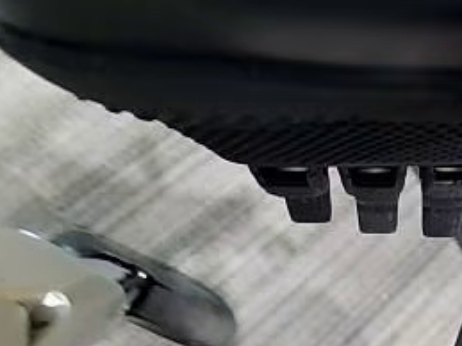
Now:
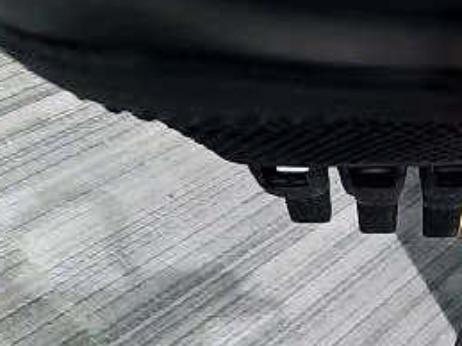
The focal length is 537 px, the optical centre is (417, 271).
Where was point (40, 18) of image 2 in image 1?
on the gripper
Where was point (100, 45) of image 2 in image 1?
on the gripper
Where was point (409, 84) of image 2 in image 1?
on the gripper
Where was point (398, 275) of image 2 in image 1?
hidden
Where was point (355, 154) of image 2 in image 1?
on the gripper
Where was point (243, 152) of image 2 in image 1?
on the gripper
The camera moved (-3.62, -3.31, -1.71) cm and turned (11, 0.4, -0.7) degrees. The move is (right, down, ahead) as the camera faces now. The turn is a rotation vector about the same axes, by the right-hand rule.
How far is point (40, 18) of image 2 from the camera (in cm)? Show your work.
Same point in image 1: it moves with the camera, so can't triangulate
Depth by eye ≈ 4.9 cm
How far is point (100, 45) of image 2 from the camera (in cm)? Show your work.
Same point in image 1: it moves with the camera, so can't triangulate
Depth by eye ≈ 5.0 cm
